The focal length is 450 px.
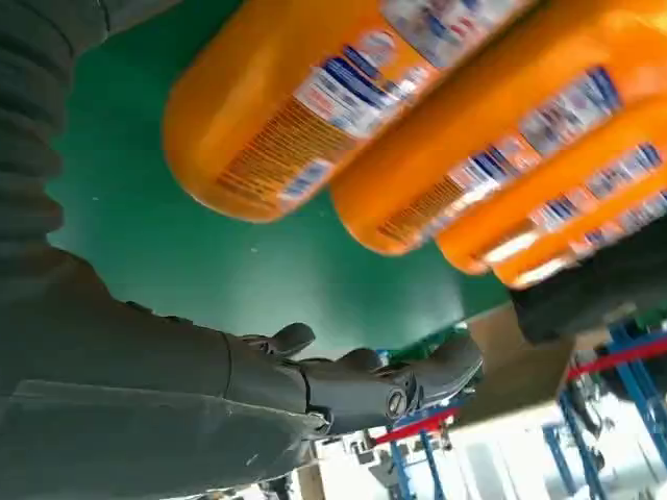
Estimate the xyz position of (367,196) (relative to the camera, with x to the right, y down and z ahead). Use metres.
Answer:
(0.023, -0.035, 0.294)

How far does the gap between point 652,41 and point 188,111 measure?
0.23 m

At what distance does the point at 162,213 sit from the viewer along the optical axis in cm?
35.1

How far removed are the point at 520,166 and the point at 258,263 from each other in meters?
0.28

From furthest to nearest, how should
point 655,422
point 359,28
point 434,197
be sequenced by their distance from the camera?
1. point 655,422
2. point 434,197
3. point 359,28

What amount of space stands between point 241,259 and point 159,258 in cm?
7.4

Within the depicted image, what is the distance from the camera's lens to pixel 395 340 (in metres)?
0.91

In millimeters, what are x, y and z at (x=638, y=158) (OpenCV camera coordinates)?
(223, -67, 311)

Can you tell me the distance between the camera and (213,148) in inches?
8.75

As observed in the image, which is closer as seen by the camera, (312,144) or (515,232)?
(312,144)

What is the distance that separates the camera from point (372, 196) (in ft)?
0.96

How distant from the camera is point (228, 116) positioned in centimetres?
21.3

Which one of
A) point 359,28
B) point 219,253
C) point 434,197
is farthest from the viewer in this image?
point 219,253

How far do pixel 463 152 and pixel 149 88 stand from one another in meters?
0.18

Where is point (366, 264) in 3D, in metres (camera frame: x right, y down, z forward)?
(0.039, 0.017, 0.527)

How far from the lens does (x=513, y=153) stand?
26.0 centimetres

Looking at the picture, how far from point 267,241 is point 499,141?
239mm

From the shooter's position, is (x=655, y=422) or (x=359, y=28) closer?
(x=359, y=28)

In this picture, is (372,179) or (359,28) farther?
(372,179)

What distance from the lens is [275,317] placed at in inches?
24.29

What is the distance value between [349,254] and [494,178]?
236 millimetres

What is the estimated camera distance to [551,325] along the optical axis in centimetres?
69.0

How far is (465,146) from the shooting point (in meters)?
0.26
